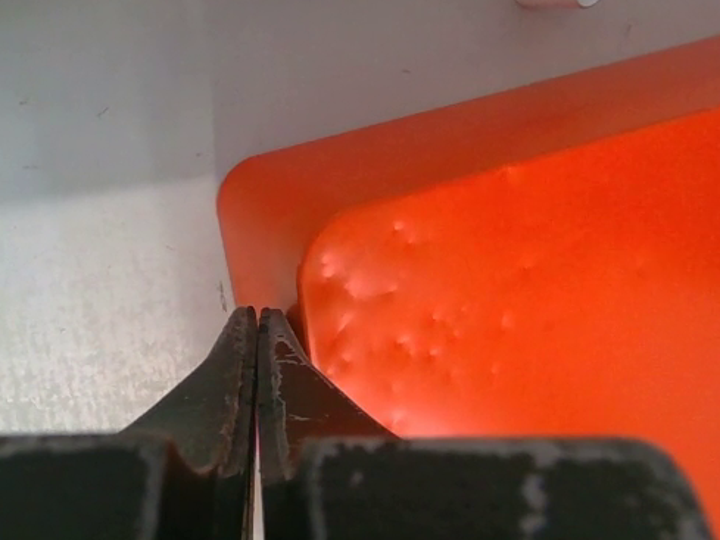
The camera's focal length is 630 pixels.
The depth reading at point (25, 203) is 6.0 in.
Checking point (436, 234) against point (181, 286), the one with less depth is point (436, 234).
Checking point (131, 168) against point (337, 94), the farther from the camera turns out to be point (337, 94).
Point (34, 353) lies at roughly 6.6 in from the camera.
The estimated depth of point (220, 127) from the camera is 6.9 in.
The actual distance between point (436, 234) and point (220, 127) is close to 2.8 in.
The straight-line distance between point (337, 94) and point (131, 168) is 2.6 in.
